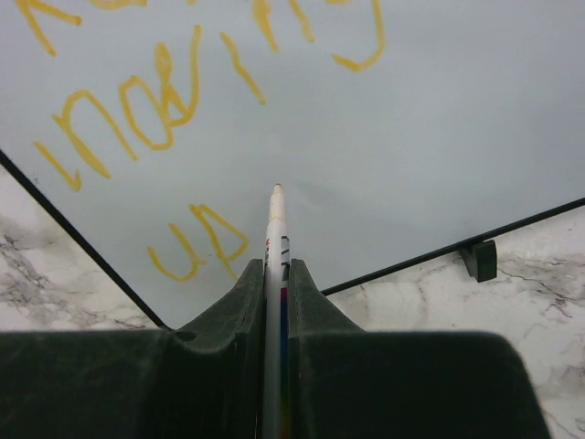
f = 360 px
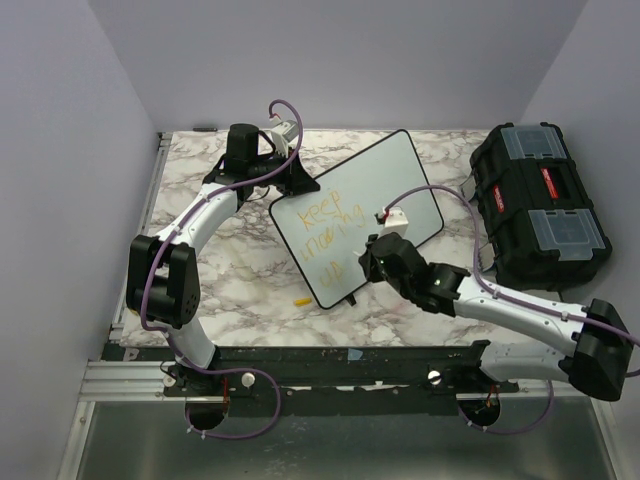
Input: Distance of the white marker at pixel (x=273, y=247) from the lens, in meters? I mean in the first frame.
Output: approximately 0.15 metres
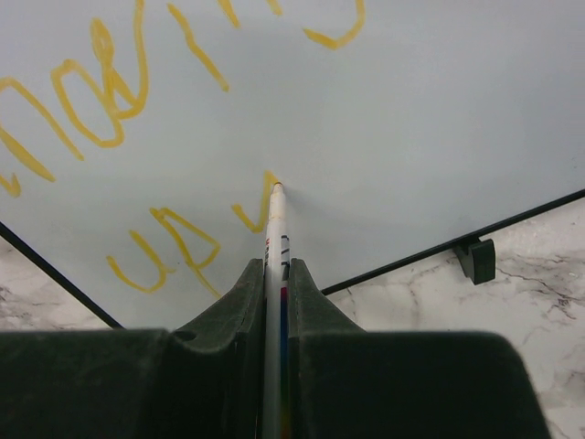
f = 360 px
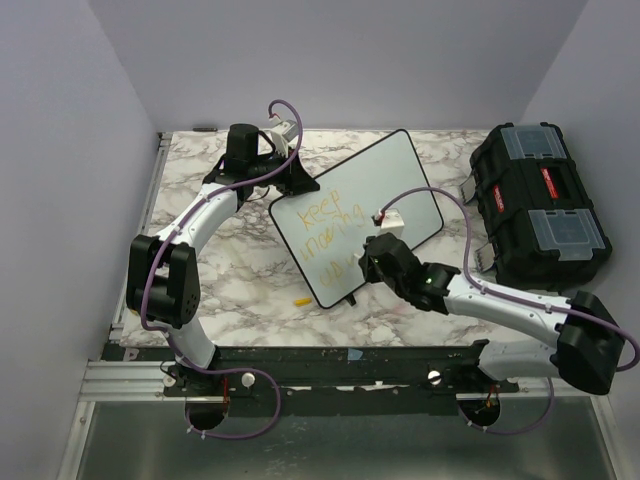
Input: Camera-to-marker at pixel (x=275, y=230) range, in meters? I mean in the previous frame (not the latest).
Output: approximately 0.15 metres
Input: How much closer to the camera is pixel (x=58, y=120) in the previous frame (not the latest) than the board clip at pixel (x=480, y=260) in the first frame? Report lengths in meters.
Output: 0.07 metres
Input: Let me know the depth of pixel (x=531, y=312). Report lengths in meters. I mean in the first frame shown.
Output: approximately 0.24 metres
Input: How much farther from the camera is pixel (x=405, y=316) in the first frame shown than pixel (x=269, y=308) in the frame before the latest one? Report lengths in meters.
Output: 0.14 metres
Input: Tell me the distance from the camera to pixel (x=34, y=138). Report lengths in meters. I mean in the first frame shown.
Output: approximately 0.18 metres
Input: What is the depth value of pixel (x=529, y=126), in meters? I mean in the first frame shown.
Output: approximately 0.20 metres
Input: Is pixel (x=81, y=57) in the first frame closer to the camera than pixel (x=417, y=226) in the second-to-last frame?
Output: yes
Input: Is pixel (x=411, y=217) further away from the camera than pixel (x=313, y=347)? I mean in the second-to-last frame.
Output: yes
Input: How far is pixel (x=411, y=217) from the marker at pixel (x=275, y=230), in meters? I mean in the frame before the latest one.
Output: approximately 0.09 metres
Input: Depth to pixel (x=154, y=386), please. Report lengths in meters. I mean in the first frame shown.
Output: approximately 0.03 metres
